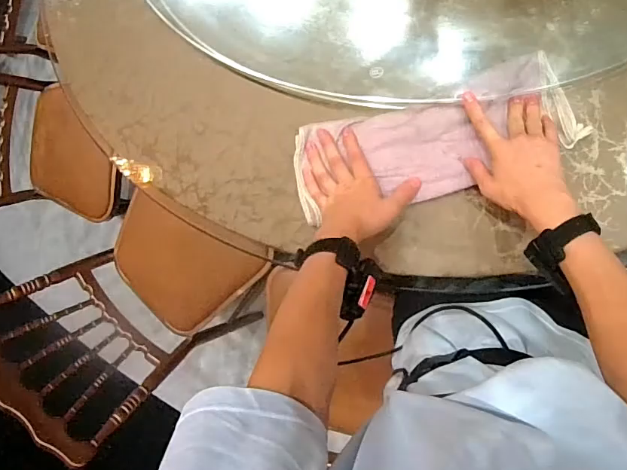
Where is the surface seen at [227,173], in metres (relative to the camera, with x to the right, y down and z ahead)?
(-0.120, -0.085, 0.634)

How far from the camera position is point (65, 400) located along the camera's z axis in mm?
769

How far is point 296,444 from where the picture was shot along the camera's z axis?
29.0 cm

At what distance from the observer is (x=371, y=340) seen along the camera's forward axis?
94.8 centimetres

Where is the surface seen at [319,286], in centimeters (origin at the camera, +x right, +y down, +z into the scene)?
(0.5, 4.6, 41.7)

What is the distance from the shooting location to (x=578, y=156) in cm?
50.3

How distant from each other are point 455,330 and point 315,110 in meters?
0.321

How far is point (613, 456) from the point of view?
0.807 ft

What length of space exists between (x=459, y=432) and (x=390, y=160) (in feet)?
1.159

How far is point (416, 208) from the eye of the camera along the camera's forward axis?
570mm

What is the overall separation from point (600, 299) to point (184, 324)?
880 millimetres

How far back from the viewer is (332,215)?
529 mm

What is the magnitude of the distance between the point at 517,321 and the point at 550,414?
18.1cm

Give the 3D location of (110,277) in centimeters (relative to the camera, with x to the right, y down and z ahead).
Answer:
(-65.5, 12.7, 138.9)

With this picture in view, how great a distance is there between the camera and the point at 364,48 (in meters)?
0.572

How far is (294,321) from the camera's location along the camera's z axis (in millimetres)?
386

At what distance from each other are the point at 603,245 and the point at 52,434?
0.891 meters
